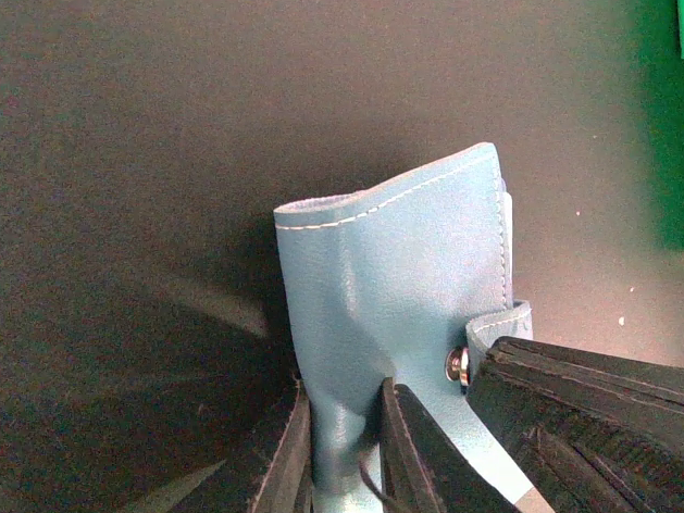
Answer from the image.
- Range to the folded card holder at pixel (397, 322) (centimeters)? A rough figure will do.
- About 9 cm
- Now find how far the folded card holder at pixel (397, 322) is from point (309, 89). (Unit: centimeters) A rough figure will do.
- About 5 cm
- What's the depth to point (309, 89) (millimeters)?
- About 90 mm
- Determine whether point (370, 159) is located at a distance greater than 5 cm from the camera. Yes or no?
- Yes
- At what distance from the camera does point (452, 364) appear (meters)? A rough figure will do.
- About 0.10 m
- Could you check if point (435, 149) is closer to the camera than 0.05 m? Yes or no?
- No
